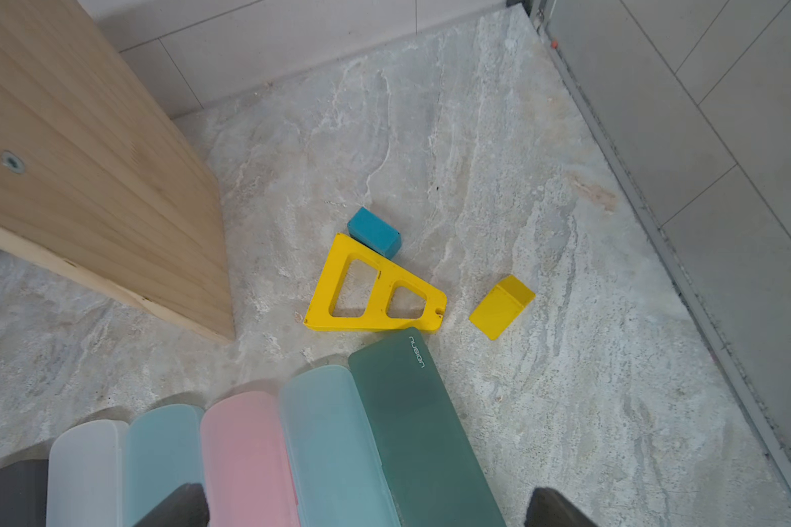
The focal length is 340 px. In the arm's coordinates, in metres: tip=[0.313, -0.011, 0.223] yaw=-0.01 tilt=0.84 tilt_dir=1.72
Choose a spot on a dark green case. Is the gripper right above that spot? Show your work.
Dark green case: at (424, 459)
Spot straight below the gripper: (407, 464)
Error right in the picture ≈ 0.014 m
Error up in the picture ≈ 0.004 m
Picture right, in the arm's axes = (cos(yaw), sin(yaw)) = (cos(-0.01), sin(-0.01)) = (1.000, -0.010)
Picture up, in the arm's axes = (-sin(yaw), cos(yaw)) = (0.010, 1.000)
Move = error right * picture right + error up * picture up = 0.014 * (1.000, -0.010) + 0.004 * (0.010, 1.000) = (0.014, 0.004) m
Target = tip + move = (0.313, -0.011) + (0.014, 0.004) = (0.327, -0.007) m
Distance to move = sqrt(0.014^2 + 0.004^2) = 0.015 m
Lined up (within 0.02 m)? 0.015 < 0.02, so yes
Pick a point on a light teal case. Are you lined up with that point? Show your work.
Light teal case: at (341, 459)
Spot straight below the gripper: (407, 464)
Error right in the picture ≈ -0.056 m
Error up in the picture ≈ 0.002 m
Picture right, in the arm's axes = (cos(yaw), sin(yaw)) = (cos(-0.01), sin(-0.01)) = (1.000, -0.010)
Picture up, in the arm's axes = (-sin(yaw), cos(yaw)) = (0.010, 1.000)
Move = error right * picture right + error up * picture up = -0.056 * (1.000, -0.010) + 0.002 * (0.010, 1.000) = (-0.056, 0.003) m
Target = tip + move = (0.313, -0.011) + (-0.056, 0.003) = (0.257, -0.008) m
Distance to move = sqrt((-0.056)^2 + 0.003^2) = 0.056 m
Lined up (within 0.02 m)? 0.056 >= 0.02, so no
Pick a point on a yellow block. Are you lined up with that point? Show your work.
Yellow block: at (502, 305)
Spot straight below the gripper: (407, 464)
Error right in the picture ≈ 0.088 m
Error up in the picture ≈ 0.122 m
Picture right, in the arm's axes = (cos(yaw), sin(yaw)) = (cos(-0.01), sin(-0.01)) = (1.000, -0.010)
Picture up, in the arm's axes = (-sin(yaw), cos(yaw)) = (0.010, 1.000)
Move = error right * picture right + error up * picture up = 0.088 * (1.000, -0.010) + 0.122 * (0.010, 1.000) = (0.089, 0.121) m
Target = tip + move = (0.313, -0.011) + (0.089, 0.121) = (0.402, 0.110) m
Distance to move = sqrt(0.089^2 + 0.121^2) = 0.150 m
Lined up (within 0.02 m)? 0.150 >= 0.02, so no
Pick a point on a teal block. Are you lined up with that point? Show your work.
Teal block: at (373, 231)
Spot straight below the gripper: (407, 464)
Error right in the picture ≈ -0.026 m
Error up in the picture ≈ 0.197 m
Picture right, in the arm's axes = (cos(yaw), sin(yaw)) = (cos(-0.01), sin(-0.01)) = (1.000, -0.010)
Picture up, in the arm's axes = (-sin(yaw), cos(yaw)) = (0.010, 1.000)
Move = error right * picture right + error up * picture up = -0.026 * (1.000, -0.010) + 0.197 * (0.010, 1.000) = (-0.024, 0.197) m
Target = tip + move = (0.313, -0.011) + (-0.024, 0.197) = (0.289, 0.186) m
Distance to move = sqrt((-0.024)^2 + 0.197^2) = 0.198 m
Lined up (within 0.02 m)? 0.198 >= 0.02, so no
